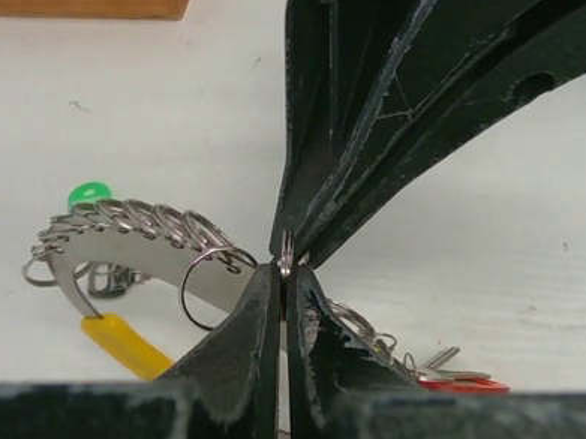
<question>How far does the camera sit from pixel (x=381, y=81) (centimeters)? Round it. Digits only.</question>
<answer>12</answer>
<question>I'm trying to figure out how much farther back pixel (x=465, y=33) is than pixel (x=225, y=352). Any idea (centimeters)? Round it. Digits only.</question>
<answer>2</answer>
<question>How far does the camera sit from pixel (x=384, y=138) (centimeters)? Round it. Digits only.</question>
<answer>13</answer>
